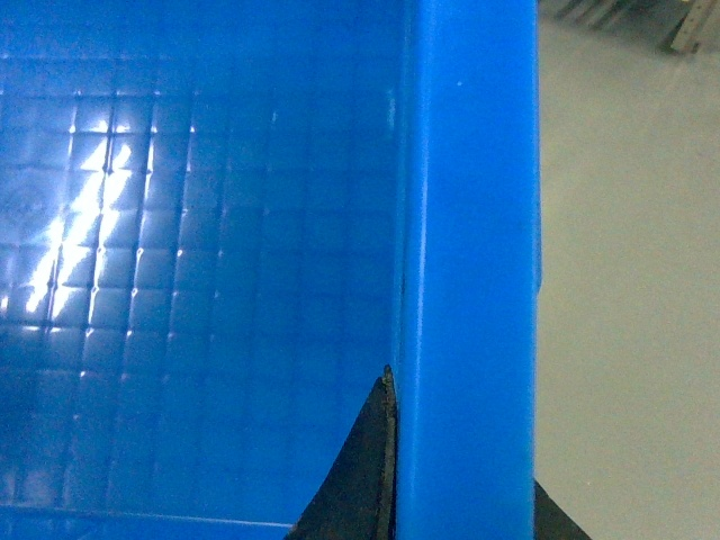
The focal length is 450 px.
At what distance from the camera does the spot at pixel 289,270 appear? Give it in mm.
Roughly 221 mm.
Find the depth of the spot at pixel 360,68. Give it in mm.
I'd estimate 229 mm.
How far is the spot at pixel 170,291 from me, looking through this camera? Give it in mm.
224 mm, roughly.
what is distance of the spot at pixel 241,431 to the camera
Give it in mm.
Its depth is about 212 mm.
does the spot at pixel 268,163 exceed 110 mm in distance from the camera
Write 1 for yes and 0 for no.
1
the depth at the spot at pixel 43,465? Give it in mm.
I'd say 217 mm.
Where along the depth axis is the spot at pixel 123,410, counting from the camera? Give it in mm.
217 mm or so.
